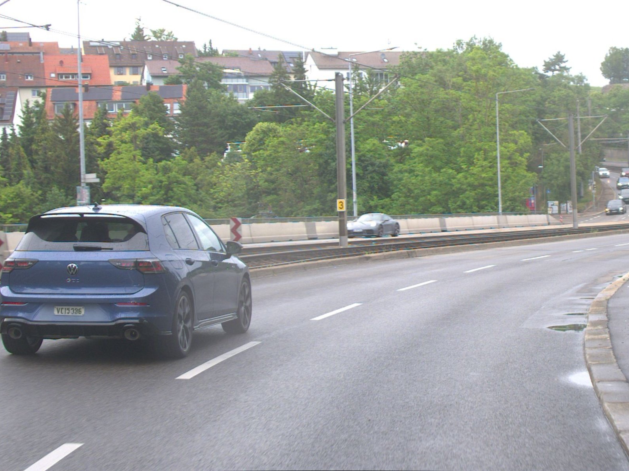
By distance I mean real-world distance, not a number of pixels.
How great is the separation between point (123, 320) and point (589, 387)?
3.95m

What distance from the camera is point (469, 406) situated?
1010cm

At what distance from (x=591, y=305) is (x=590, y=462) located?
11488 millimetres

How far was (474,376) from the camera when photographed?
1144 cm

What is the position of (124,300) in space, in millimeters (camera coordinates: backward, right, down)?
(-11547, -1627, 558)

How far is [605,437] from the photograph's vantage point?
344 inches

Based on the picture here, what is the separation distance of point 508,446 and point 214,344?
6.23 m

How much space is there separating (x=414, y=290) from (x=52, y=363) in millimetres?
11094

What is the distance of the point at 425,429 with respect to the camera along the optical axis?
358 inches

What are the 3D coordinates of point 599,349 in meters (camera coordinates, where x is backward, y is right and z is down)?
(-13.06, 2.77, 1.11)

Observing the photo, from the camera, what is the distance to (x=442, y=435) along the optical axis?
28.9 feet

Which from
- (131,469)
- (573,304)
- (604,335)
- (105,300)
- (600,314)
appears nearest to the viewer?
(131,469)

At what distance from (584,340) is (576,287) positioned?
8.62m

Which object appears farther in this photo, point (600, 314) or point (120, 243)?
point (600, 314)

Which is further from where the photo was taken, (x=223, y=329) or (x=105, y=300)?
(x=223, y=329)

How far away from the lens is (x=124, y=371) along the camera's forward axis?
11.7m

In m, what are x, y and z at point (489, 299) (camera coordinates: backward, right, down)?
(-20.43, 2.66, 0.97)

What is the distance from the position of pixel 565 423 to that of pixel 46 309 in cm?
469

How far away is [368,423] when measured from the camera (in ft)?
30.5

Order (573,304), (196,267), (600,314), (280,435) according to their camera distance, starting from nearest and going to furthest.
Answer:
(280,435), (196,267), (600,314), (573,304)

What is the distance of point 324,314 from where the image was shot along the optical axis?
60.0ft

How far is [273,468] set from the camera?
25.3ft

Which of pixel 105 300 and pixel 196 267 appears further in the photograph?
pixel 196 267
